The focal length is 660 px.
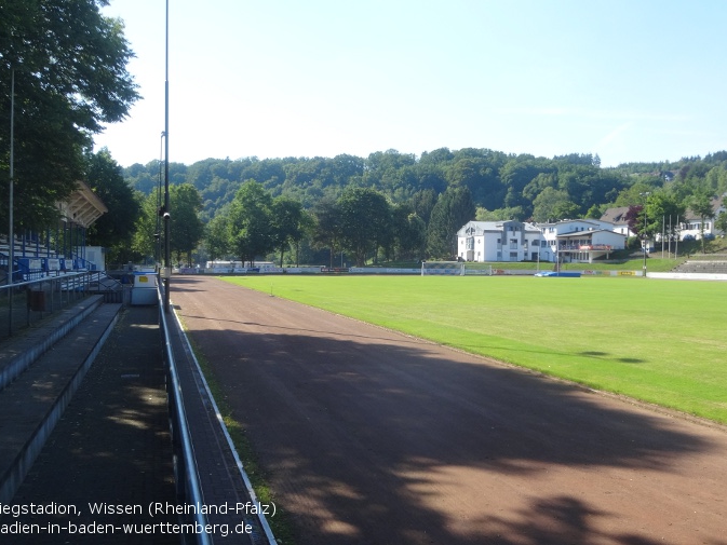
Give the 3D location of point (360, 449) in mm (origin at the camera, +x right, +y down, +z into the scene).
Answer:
(-42, 2387, 8954)

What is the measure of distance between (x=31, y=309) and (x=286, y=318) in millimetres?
13084

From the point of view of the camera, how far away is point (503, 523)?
6511 millimetres

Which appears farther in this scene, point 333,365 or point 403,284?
point 403,284

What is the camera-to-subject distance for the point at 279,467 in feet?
26.9

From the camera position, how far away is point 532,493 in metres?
7.34

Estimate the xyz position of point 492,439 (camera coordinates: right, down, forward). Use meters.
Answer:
(1.86, 2.42, 9.57)

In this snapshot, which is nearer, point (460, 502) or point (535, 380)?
point (460, 502)

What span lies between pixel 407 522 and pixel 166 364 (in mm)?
5670

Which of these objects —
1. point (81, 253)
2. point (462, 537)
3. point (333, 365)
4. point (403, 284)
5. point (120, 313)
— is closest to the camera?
point (462, 537)

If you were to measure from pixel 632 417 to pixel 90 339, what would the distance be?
43.2 ft

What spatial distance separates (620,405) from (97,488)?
8.93m

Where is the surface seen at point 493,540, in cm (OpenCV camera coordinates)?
(120, 248, 614)

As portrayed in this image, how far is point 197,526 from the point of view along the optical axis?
379 centimetres

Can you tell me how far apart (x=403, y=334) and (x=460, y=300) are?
18684mm

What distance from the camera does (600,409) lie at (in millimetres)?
11614

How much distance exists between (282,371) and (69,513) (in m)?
8.74

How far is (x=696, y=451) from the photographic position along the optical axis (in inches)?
362

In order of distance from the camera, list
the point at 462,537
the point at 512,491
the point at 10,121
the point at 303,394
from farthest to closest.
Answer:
the point at 10,121 → the point at 303,394 → the point at 512,491 → the point at 462,537

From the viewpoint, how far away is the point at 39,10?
20.5 m

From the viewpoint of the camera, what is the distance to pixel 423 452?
29.1 ft

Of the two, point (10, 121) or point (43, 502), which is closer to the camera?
point (43, 502)

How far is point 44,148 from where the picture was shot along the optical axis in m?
23.4
